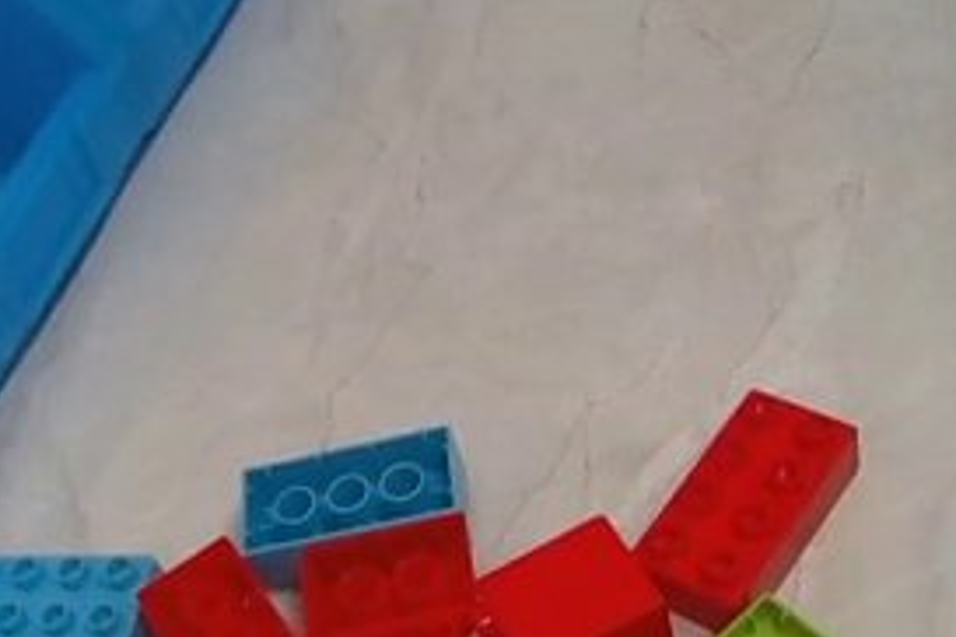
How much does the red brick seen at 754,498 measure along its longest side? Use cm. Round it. 7 cm
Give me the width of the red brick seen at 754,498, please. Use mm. 36 mm
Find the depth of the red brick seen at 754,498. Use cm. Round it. 36 cm
